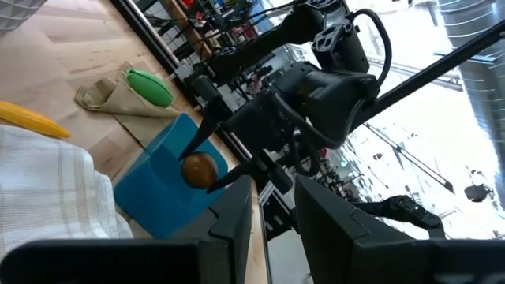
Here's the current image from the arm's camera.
**Question:** lateral/vertical alignment correction for the white cloth at (57, 199)
Give it in mm.
**Answer:** left by 168 and down by 56

**Question:** Which direction, left or right, aligns the end effector with the brown round toy fruit at (199, 164)?
**Answer:** left

**Question:** if the hand moves 120 millimeters straight ahead, does it still fall short of the white cloth at (57, 199)
**Answer:** no

**Question:** Along the approach direction, how far is the brown round toy fruit at (199, 164) past the fingertips in mm? Leave out the unit.
**Answer:** 169

